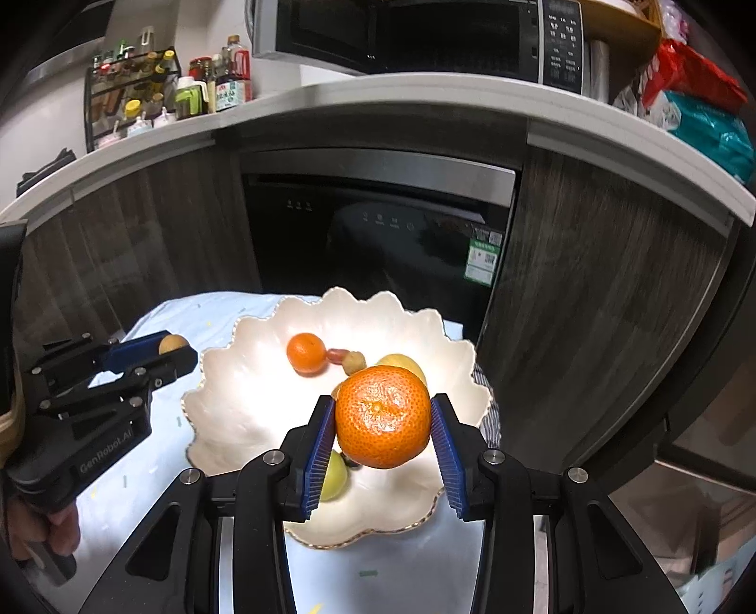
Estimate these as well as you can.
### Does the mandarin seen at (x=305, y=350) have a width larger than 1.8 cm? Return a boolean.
true

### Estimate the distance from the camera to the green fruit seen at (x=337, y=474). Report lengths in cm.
Looking through the camera, the green fruit seen at (x=337, y=474) is about 20.2 cm away.

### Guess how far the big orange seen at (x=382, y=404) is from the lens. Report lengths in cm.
From the viewpoint of this photo, the big orange seen at (x=382, y=404) is 10.8 cm away.

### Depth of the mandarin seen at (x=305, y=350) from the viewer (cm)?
From the lens, the mandarin seen at (x=305, y=350) is about 31.0 cm away.

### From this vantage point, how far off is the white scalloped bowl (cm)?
The scene depth at the white scalloped bowl is 29.1 cm.

